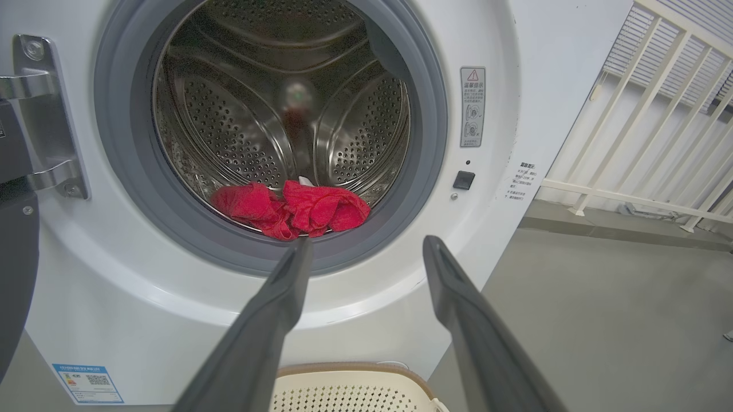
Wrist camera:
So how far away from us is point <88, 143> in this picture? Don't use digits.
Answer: twenty-eight centimetres
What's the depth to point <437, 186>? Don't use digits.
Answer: thirty-seven centimetres
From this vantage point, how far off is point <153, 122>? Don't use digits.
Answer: thirty centimetres
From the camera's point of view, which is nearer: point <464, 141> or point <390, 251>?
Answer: point <464, 141>
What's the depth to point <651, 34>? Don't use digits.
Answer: one hundred eight centimetres
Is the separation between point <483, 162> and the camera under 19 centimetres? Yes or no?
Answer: no
